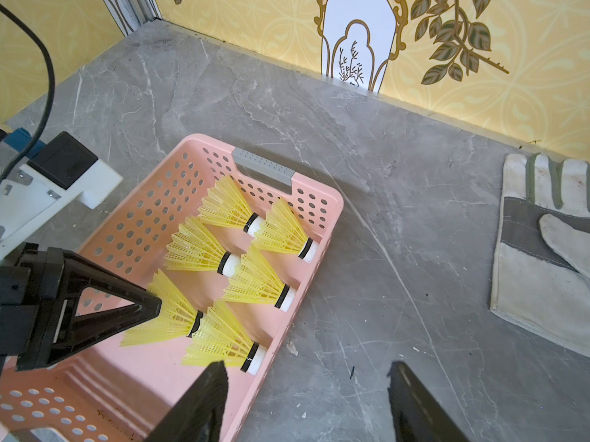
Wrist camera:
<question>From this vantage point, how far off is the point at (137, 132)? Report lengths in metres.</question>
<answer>The distance from the camera to the point at (137, 132) is 0.465 metres.</answer>
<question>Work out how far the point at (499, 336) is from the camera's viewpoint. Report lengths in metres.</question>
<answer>The camera is separated from the point at (499, 336) by 0.287 metres.</answer>
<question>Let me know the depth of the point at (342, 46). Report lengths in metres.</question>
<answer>The camera is separated from the point at (342, 46) by 0.476 metres.</answer>
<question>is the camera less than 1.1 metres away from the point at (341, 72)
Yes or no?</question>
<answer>Yes.</answer>
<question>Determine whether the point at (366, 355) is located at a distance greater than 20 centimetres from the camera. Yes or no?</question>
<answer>Yes.</answer>
